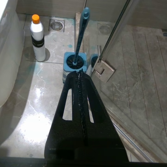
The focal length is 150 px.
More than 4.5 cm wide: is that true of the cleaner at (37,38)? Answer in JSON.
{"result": true}

